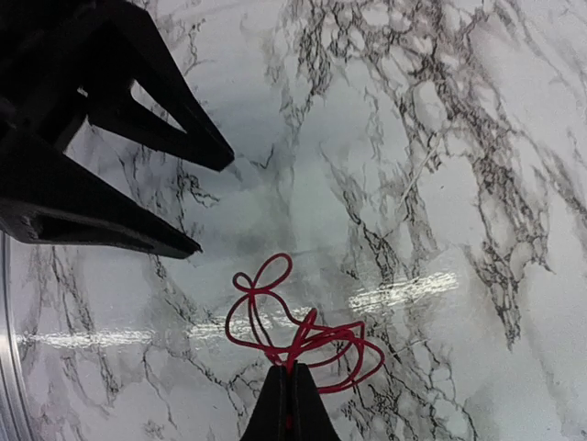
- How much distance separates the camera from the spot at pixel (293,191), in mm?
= 189
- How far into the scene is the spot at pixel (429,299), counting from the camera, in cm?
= 16.4
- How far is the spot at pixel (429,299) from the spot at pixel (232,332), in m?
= 0.116
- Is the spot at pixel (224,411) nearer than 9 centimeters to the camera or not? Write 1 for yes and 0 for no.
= 0
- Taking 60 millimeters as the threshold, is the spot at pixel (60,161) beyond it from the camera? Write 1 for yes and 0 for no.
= 1
